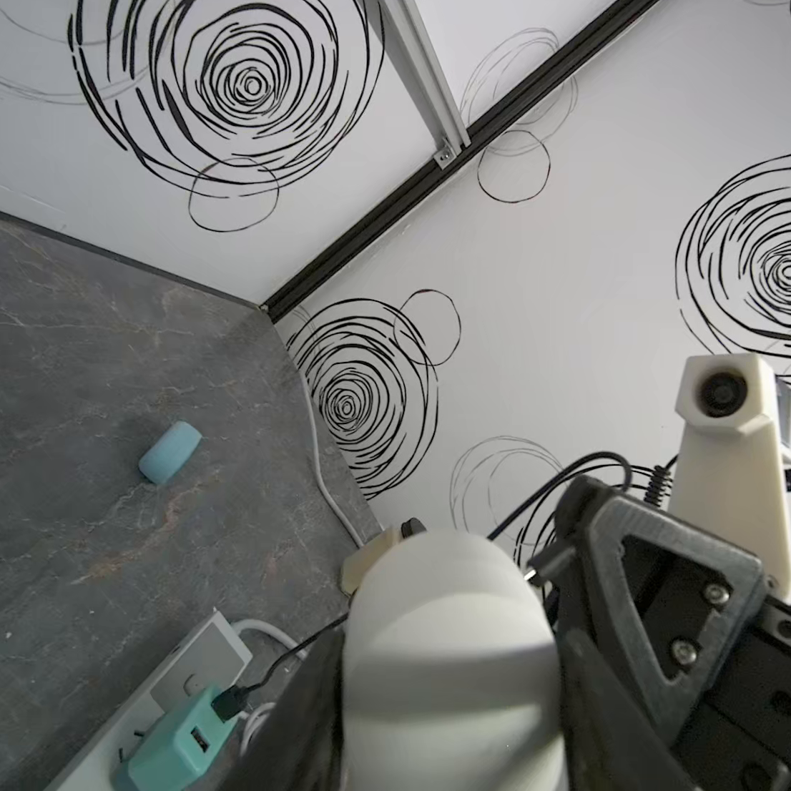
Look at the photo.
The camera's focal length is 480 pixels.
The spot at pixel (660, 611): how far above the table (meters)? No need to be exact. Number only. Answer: 0.31
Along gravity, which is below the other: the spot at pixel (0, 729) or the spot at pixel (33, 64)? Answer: spot at pixel (0, 729)
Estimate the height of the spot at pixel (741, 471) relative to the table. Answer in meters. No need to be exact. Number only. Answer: 0.37
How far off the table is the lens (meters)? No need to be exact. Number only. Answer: 0.32
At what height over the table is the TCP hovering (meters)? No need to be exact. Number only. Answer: 0.28
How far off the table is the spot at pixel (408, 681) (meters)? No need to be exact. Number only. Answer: 0.28
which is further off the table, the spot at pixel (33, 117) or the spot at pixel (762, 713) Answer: spot at pixel (762, 713)
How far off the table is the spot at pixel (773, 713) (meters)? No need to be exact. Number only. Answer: 0.32
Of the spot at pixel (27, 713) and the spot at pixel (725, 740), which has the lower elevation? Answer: spot at pixel (27, 713)
